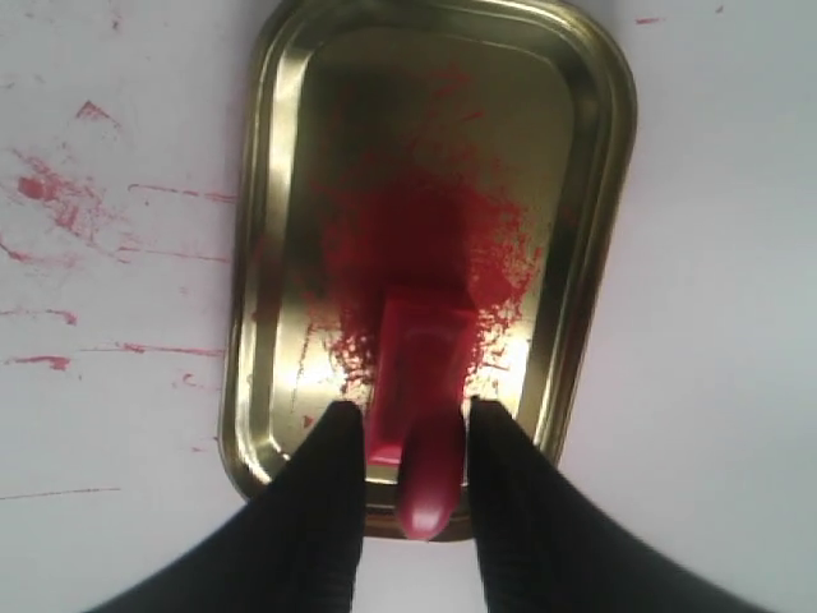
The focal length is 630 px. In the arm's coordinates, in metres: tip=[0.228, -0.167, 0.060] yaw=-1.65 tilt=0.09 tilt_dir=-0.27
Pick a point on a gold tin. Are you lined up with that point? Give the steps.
Gold tin: pixel (350, 73)
Spot straight below the gripper: (415, 445)
Gap right in the image: about -0.014 m
Gap up in the image: about 0.068 m
Image right, in the arm's axes = (cos(yaw), sin(yaw)) = (cos(-1.65), sin(-1.65)) = (-0.079, -0.997)
Image up, in the arm's axes = (-sin(yaw), cos(yaw)) = (0.997, -0.079)
Move = gap right * image right + gap up * image up = -0.014 * (-0.079, -0.997) + 0.068 * (0.997, -0.079) = (0.069, 0.009) m
New position = tip + move = (0.228, -0.167) + (0.069, 0.009) = (0.297, -0.158) m
Length of the move = sqrt(0.069^2 + 0.009^2) = 0.070 m
Lined up (within 0.02 m)? 0.070 >= 0.02, so no
